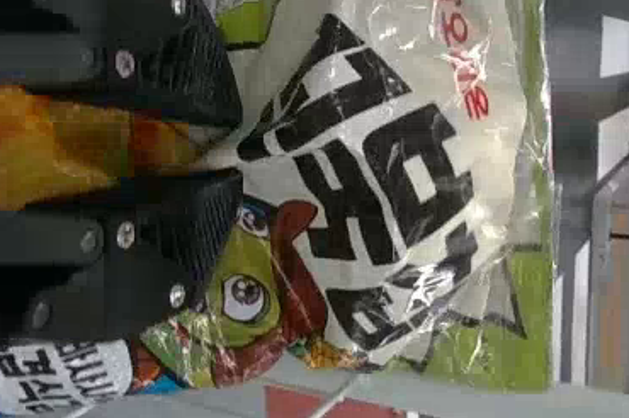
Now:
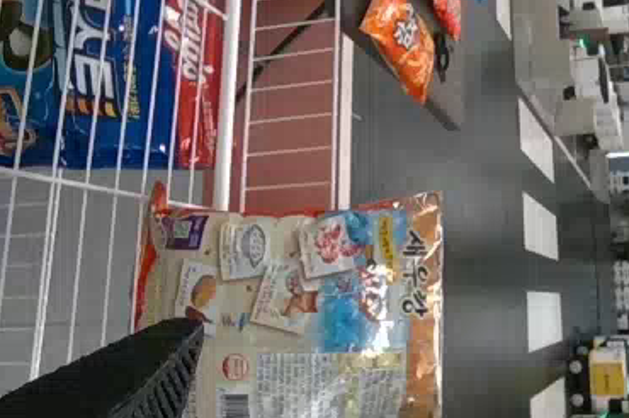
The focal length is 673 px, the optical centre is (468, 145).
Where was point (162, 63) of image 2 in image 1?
out of view
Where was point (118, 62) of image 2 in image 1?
out of view
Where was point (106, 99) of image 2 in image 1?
out of view
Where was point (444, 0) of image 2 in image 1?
out of view
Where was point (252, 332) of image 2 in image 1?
out of view
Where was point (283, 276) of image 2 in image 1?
out of view
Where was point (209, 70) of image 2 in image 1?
out of view
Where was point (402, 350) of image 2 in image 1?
out of view
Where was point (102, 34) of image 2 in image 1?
out of view
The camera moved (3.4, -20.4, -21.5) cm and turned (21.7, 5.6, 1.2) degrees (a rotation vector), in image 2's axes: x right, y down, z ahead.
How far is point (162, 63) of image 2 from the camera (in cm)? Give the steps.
In image 1: out of view, so can't triangulate
Estimated depth ~ 50.6 cm
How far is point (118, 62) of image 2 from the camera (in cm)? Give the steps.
In image 1: out of view, so can't triangulate
Estimated depth ~ 48.4 cm
